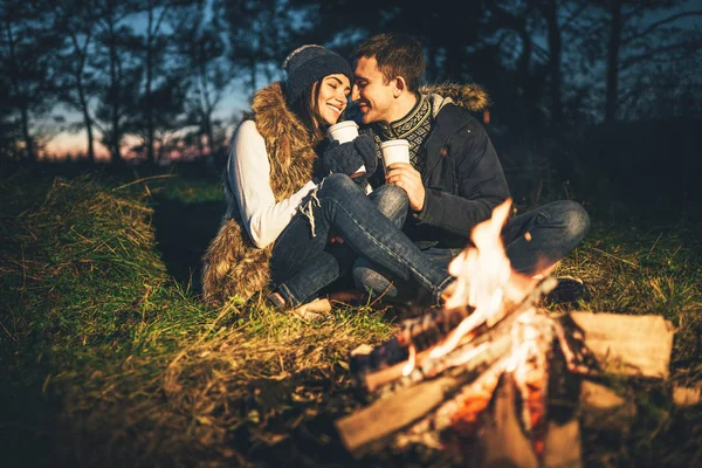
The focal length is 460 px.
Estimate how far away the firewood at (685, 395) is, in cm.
178.3
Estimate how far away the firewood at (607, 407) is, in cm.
168.1
